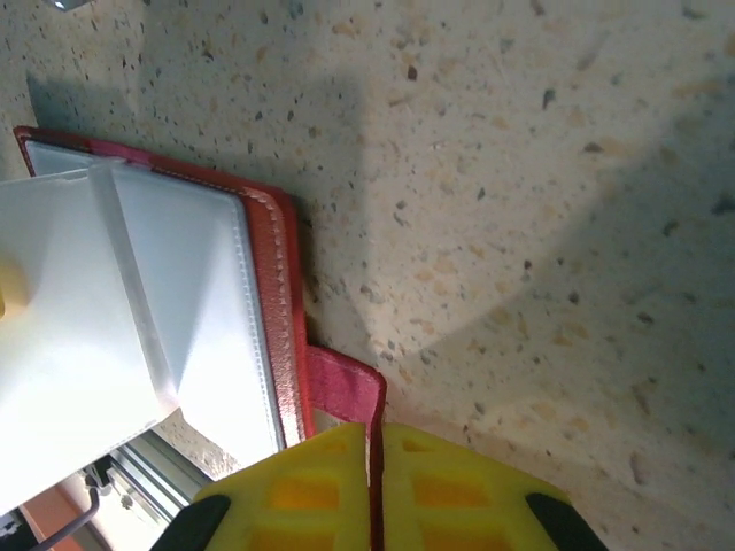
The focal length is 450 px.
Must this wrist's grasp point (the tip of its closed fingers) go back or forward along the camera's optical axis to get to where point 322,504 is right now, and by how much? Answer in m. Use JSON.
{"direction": "back", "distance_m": 0.023}

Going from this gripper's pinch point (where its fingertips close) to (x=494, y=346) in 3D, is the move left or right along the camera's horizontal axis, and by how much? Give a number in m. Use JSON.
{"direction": "right", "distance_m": 0.021}

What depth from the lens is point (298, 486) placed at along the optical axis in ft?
0.231

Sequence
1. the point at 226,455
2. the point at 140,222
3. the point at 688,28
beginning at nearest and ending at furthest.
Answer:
the point at 688,28
the point at 140,222
the point at 226,455

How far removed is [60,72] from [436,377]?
15.7cm

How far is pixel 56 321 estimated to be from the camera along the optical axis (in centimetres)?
13.0

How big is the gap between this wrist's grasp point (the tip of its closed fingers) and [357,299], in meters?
0.031

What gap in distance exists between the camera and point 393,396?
10.4 cm

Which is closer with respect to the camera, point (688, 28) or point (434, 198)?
point (688, 28)

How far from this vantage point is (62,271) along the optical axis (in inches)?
5.06

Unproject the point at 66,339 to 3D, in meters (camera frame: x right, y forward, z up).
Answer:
(-0.090, 0.133, -0.018)

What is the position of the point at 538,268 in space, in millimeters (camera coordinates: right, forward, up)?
(26, 70, 2)

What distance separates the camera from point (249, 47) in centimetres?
9.1

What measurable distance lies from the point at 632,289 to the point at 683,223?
0.011 m

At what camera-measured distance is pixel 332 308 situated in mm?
105

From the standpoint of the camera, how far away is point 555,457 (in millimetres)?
82

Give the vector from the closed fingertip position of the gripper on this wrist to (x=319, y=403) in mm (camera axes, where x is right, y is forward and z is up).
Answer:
(-15, 27, 2)

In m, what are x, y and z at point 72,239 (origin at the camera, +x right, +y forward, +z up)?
(-0.085, 0.128, 0.012)

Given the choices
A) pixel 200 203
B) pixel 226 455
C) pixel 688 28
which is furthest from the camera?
pixel 226 455

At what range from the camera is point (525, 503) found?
60mm

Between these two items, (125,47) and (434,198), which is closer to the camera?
(434,198)

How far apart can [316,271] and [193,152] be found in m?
0.048

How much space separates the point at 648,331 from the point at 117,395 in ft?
0.495

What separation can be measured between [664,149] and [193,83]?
99 mm

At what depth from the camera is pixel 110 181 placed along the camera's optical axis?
129 mm

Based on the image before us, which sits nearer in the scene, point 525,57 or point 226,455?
point 525,57

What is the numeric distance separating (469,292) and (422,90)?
0.035 m
